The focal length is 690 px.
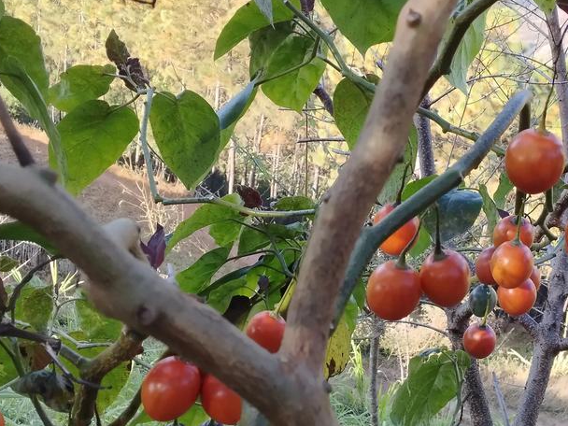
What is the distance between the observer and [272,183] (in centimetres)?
252

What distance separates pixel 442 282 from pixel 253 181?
5014 millimetres

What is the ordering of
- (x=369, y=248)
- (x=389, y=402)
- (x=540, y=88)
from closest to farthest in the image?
(x=369, y=248), (x=389, y=402), (x=540, y=88)

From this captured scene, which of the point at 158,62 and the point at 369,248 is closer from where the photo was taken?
the point at 369,248

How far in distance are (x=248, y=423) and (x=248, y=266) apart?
278mm

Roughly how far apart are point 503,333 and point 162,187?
283 cm

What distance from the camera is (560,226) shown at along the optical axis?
1.87 ft

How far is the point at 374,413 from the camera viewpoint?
1260mm

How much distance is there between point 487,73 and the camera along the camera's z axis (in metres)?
1.96

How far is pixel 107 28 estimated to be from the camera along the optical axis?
6.29m

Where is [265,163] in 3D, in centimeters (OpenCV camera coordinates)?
(-10, -29, 402)

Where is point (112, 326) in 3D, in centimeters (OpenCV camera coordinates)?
(-12, 8, 52)

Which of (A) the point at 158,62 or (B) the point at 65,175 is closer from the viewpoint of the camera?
(B) the point at 65,175

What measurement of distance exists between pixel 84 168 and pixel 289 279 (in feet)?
0.57

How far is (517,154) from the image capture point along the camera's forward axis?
375mm

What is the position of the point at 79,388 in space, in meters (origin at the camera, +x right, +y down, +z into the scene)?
(-0.10, 0.09, 0.36)

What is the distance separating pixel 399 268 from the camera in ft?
1.47

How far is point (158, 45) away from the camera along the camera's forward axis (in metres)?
5.51

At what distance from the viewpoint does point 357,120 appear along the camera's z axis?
1.85 ft

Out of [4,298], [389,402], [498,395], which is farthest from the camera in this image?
[389,402]

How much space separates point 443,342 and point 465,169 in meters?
2.81

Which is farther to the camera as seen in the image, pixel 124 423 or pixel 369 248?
pixel 124 423

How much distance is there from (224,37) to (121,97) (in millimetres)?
4881
